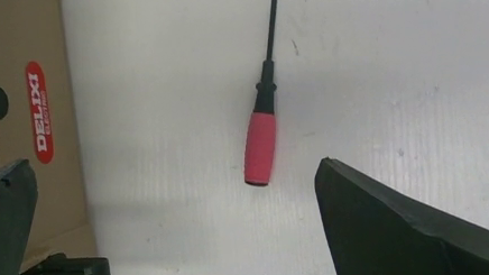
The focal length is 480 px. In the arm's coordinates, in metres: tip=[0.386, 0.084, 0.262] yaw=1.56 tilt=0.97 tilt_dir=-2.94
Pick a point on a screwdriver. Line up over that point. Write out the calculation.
Screwdriver: at (261, 131)
Spot straight below the gripper: (267, 143)
Gap right in the picture ≈ -0.004 m
Gap up in the picture ≈ 0.009 m
Picture right, in the arm's axes = (cos(yaw), sin(yaw)) = (cos(1.56), sin(1.56)) = (0.011, 1.000)
Picture up, in the arm's axes = (-sin(yaw), cos(yaw)) = (-1.000, 0.011)
Move = gap right · picture right + gap up · picture up = -0.004 · (0.011, 1.000) + 0.009 · (-1.000, 0.011) = (-0.009, -0.004) m
Goal = tip + move = (0.386, 0.084) + (-0.009, -0.004) = (0.377, 0.080) m
Distance to move = √((-0.009)² + (-0.004)²) = 0.010 m
Lined up before the move (within 0.02 m)? 0.010 < 0.02, so yes
